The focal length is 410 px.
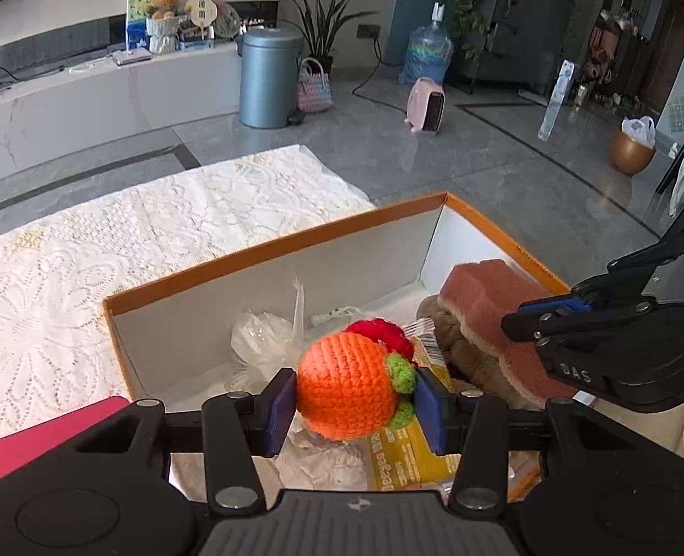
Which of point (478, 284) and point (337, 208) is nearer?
point (478, 284)

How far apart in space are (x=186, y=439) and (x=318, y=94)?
5.950 feet

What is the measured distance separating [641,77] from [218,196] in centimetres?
566.4

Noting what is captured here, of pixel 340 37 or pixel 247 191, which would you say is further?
pixel 340 37

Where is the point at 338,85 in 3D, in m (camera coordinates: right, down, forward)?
(-0.027, -1.054, 2.083)

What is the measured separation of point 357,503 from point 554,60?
364.0 centimetres

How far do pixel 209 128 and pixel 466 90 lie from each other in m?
1.720

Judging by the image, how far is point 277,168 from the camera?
0.552 metres

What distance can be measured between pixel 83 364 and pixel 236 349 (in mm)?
142

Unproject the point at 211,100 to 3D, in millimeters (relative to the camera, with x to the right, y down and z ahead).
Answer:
(-549, -739, 1545)

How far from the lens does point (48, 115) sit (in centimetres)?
114.1

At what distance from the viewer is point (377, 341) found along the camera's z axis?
14.5 centimetres

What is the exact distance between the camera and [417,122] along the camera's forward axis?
1.721 m

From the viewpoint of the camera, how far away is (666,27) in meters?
3.189

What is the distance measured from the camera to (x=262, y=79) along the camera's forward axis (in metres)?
1.438

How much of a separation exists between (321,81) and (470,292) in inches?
66.21

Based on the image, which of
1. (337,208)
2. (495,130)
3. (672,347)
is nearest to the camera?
(672,347)

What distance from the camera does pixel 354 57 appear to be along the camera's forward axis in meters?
2.110

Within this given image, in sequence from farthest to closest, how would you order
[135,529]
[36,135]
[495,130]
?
[495,130] > [36,135] > [135,529]

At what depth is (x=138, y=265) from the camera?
0.379 m

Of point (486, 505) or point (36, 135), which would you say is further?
point (36, 135)

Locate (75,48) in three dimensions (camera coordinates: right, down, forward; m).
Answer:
(-1.117, -0.948, 1.238)

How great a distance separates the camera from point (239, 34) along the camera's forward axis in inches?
57.96
